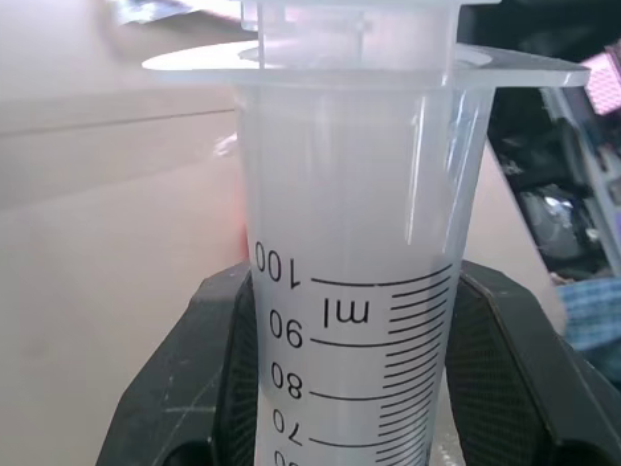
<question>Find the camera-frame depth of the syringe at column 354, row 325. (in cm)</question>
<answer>7.7</answer>
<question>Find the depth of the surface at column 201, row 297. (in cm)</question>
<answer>8.0</answer>
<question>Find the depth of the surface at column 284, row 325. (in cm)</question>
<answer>8.1</answer>
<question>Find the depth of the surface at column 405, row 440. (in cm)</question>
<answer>8.9</answer>
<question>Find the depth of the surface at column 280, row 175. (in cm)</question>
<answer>7.3</answer>
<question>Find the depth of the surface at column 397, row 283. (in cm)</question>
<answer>7.5</answer>
